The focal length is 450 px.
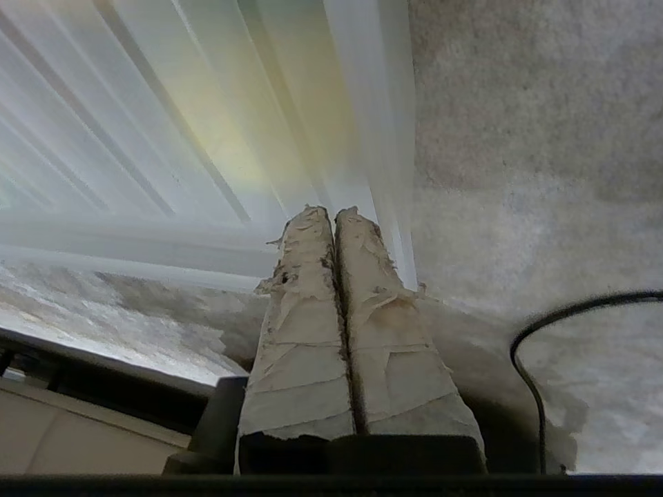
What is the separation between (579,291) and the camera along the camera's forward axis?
0.267m

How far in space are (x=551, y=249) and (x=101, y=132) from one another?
0.248 metres

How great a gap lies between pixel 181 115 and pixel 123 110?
3.3 centimetres

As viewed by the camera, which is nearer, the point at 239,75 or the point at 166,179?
the point at 239,75

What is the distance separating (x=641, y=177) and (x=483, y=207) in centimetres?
6.3

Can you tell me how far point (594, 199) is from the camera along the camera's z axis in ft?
0.660

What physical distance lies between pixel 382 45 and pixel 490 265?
156mm

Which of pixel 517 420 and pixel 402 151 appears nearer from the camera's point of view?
pixel 402 151

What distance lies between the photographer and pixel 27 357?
143.6 cm

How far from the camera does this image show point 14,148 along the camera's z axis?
0.271 metres

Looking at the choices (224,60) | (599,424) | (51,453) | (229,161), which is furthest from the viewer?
(51,453)

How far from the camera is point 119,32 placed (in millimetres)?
171

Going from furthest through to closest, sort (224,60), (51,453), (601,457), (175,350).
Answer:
(51,453) → (175,350) → (601,457) → (224,60)

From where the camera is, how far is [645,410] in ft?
1.307

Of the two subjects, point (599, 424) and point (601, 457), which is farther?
point (601, 457)

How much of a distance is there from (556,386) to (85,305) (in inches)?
24.32

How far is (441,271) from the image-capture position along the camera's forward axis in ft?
0.948

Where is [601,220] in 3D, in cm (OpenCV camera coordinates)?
(12.2, -1.3, 21.1)

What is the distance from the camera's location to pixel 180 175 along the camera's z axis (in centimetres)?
24.9

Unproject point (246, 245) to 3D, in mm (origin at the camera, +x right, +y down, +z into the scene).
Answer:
(-58, -2, 300)

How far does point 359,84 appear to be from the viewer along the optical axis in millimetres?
166

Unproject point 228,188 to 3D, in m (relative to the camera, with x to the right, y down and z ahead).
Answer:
(-0.058, -0.034, 0.246)

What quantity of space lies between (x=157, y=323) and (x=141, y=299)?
97 millimetres
